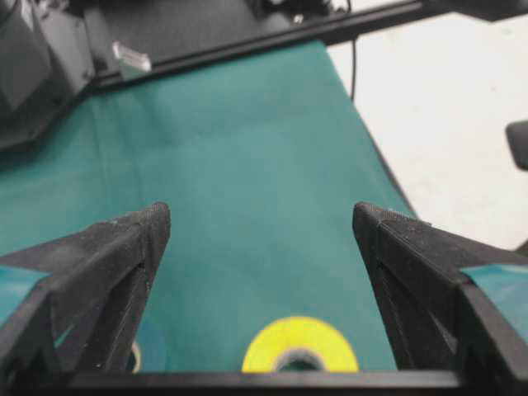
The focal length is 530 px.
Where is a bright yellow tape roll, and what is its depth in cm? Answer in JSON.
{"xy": [292, 338], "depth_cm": 35.9}
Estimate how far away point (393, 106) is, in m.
1.60
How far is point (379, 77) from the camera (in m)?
1.67
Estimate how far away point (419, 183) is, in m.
1.44
